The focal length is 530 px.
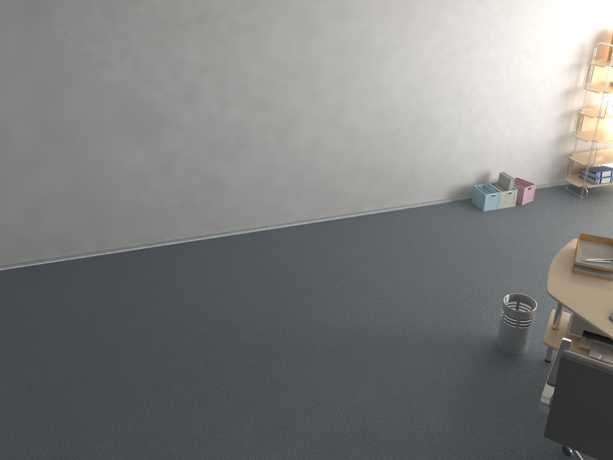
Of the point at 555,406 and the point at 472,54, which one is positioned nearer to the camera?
the point at 555,406

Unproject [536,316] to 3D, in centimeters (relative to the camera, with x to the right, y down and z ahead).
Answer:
(172, 65, 396)

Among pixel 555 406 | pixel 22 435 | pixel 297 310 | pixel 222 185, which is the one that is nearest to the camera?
pixel 555 406

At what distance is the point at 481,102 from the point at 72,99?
3817mm

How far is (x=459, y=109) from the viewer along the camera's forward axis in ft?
17.4

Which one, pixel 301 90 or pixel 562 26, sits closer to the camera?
pixel 301 90

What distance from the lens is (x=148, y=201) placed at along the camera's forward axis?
4942mm

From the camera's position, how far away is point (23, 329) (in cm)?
407

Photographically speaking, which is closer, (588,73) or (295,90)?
(295,90)

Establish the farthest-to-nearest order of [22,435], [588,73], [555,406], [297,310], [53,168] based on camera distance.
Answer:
[588,73] > [53,168] > [297,310] > [22,435] > [555,406]

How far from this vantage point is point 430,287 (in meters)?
4.34

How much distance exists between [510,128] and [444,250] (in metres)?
1.67

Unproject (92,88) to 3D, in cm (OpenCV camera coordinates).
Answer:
(-177, -117, 439)

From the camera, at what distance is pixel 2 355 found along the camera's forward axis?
12.5 feet

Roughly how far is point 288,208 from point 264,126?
890mm

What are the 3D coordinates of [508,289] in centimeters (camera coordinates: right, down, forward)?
(163, 48, 428)

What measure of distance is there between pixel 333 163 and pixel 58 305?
276cm

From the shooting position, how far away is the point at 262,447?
302cm

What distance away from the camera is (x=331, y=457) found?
9.65 ft

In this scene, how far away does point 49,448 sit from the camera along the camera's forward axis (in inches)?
121

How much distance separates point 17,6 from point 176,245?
7.69ft

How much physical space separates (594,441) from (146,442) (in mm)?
2326

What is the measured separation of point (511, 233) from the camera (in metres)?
5.08
